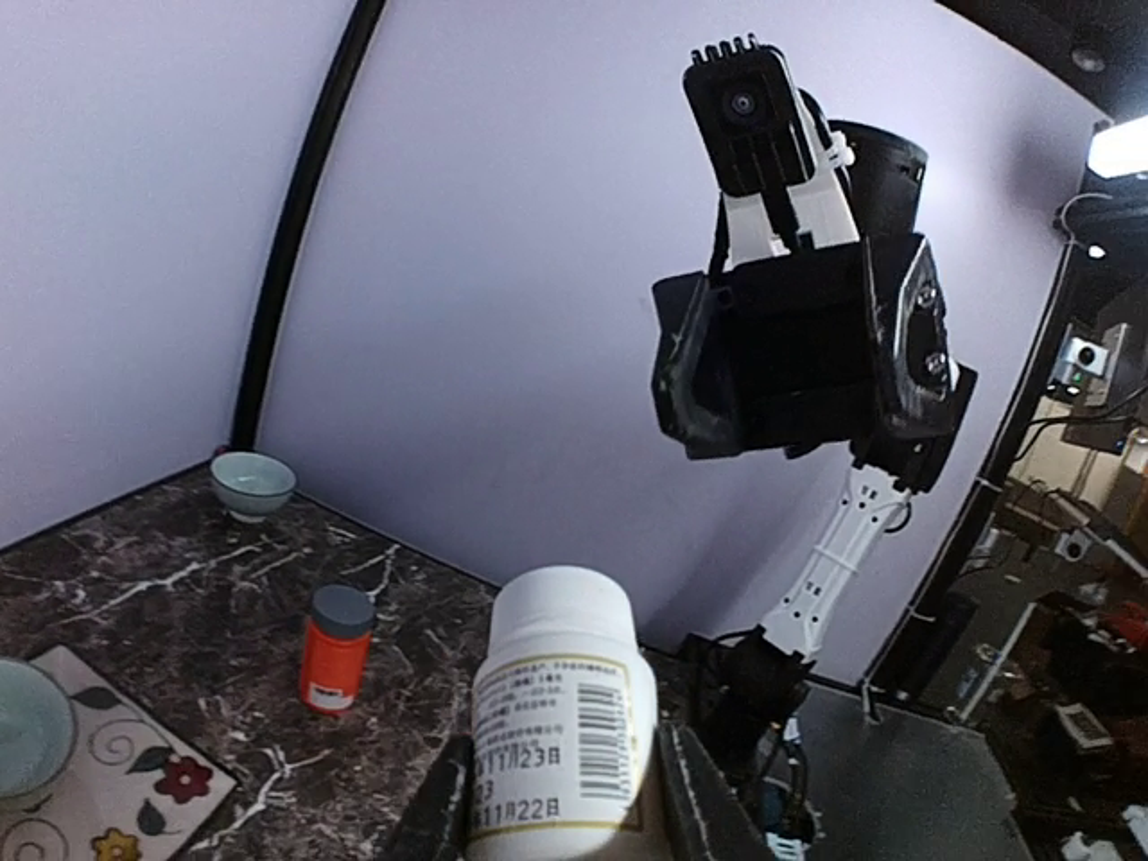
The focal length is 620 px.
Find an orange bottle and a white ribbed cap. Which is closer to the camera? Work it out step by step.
Orange bottle: pixel (341, 619), depth: about 44.2 cm
White ribbed cap: pixel (567, 600), depth: about 10.8 cm
Comparison: 10.8 < 44.2
Closer to the camera: white ribbed cap
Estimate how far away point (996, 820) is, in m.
0.546
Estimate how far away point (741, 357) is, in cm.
21.8
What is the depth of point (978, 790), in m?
0.607
